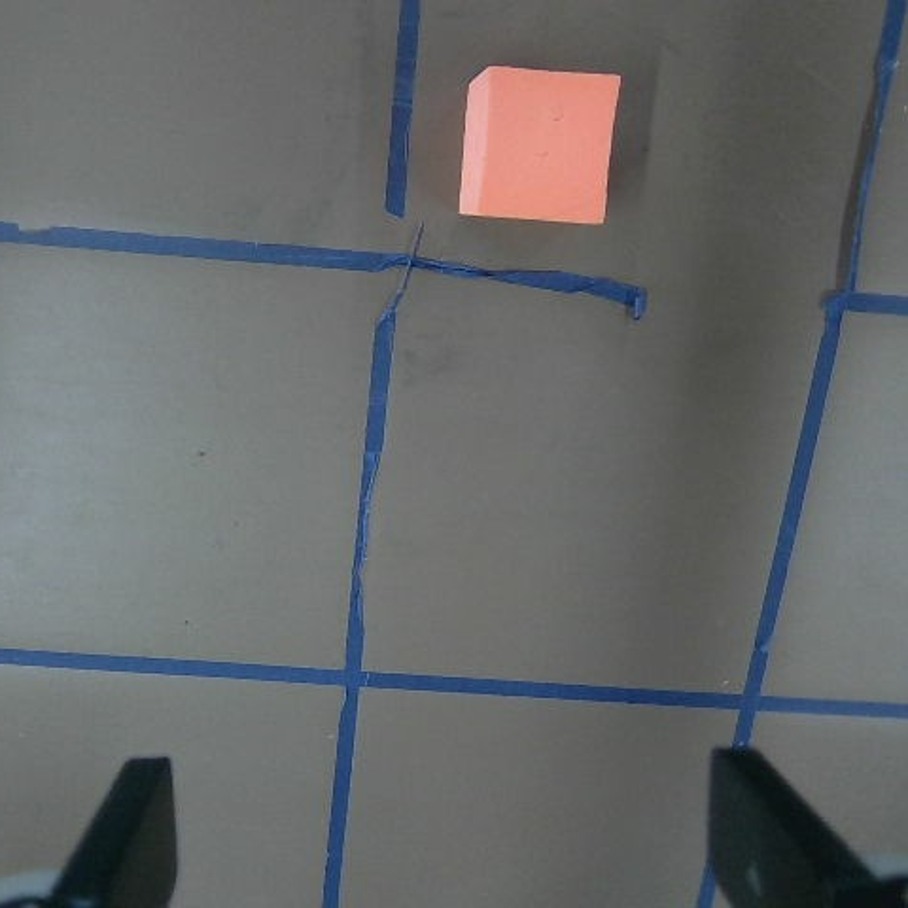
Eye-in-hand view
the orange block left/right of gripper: right
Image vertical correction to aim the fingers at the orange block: up
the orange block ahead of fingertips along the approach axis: 0.24m
